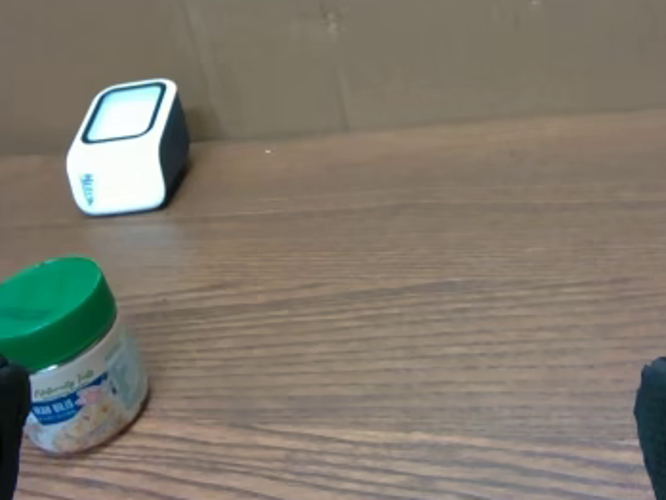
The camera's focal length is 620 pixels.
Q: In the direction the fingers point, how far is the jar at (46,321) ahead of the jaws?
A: 16.4 centimeters
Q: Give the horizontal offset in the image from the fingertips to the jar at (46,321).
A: 14.3 centimeters left
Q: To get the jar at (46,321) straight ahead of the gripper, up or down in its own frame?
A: down
